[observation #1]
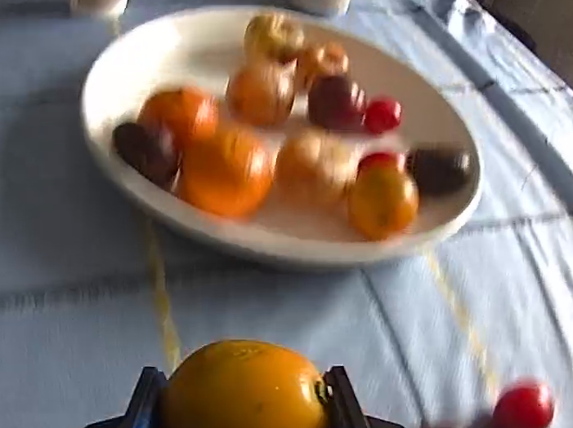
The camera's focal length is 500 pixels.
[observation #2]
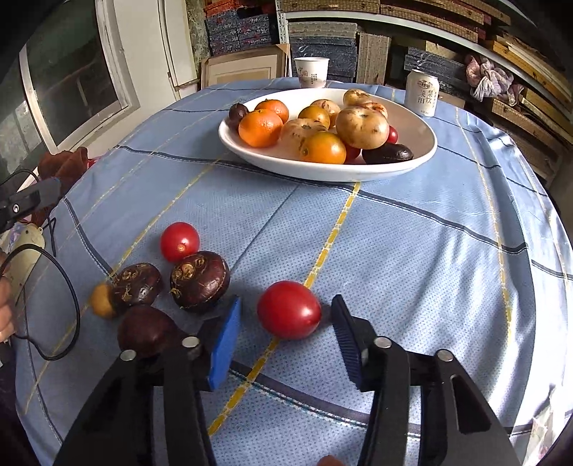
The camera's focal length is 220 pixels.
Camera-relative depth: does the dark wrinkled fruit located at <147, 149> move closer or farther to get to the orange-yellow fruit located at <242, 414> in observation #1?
Closer
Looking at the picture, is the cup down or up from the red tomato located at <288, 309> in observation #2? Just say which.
Up
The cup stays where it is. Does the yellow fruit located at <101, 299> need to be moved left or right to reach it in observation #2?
Right
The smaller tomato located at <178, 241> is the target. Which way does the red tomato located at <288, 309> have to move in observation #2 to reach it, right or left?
Left
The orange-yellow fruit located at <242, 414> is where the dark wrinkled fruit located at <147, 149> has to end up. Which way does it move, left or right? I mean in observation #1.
Right
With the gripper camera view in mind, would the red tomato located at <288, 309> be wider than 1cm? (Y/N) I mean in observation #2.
Y
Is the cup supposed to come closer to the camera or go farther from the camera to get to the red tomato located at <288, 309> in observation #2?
Closer
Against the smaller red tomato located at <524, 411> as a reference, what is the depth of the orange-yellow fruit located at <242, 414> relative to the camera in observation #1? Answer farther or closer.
Closer
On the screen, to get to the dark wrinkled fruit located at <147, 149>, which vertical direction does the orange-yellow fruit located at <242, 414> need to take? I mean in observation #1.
Up
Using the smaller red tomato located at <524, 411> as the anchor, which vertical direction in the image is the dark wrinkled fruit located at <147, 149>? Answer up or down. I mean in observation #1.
Up
